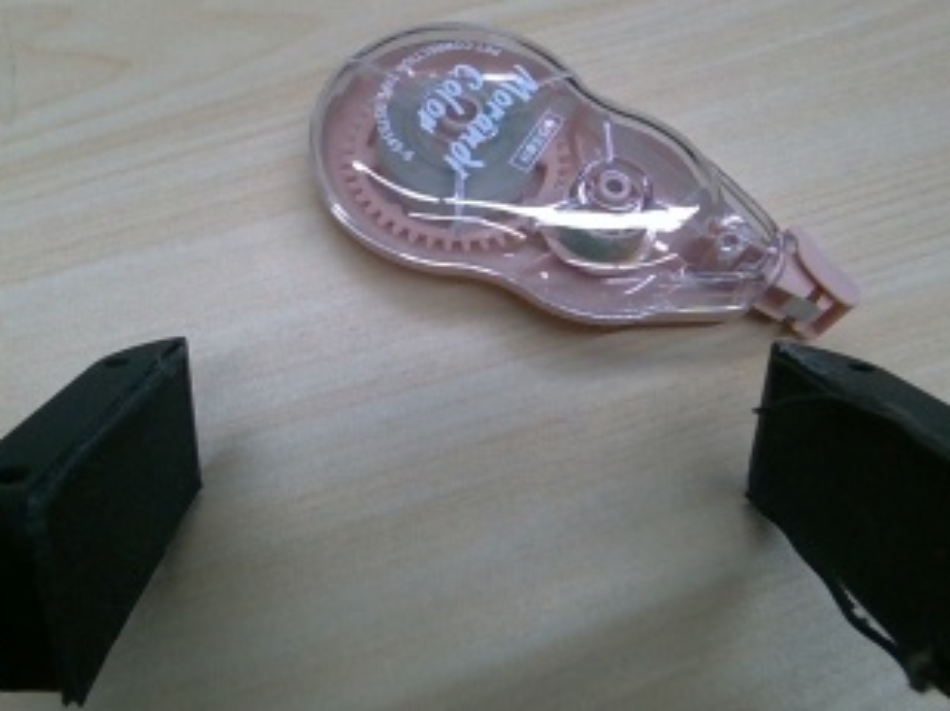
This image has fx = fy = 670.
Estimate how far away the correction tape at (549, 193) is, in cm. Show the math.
True size ~ 9.3 cm
Edge pixels: (316, 103), (842, 275)
Size in the image = sqrt((842 - 316)**2 + (275 - 103)**2) = 553 px
Distance = focal length * true size / size in the image = 670 * 9.3 / 553 = 11.3 cm
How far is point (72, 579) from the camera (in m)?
0.063
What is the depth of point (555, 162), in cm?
11.3
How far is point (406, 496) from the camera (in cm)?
10.4
